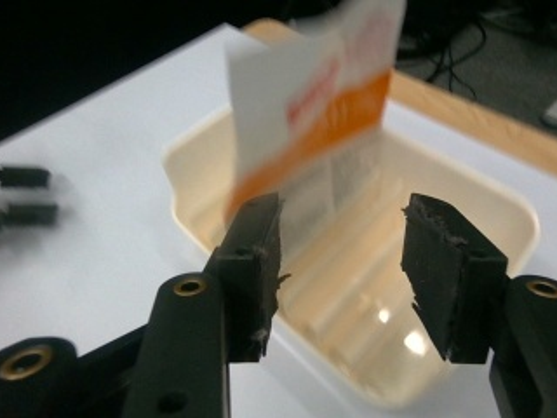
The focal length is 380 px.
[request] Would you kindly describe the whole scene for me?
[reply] A cream plastic tray with a ribbed base sits on a white surface, seen between two dark gripper fingers. A blurry white and orange packet stands over the far side of the tray. Beyond the wooden edge of the surface, some dark cables can be seen.
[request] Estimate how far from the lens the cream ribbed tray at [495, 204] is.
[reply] 23.6 centimeters
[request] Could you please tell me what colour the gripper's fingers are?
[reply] Black
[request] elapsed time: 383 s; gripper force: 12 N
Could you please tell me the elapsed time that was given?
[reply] The elapsed time given is 383 s.
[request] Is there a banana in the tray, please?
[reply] No, there isn't.
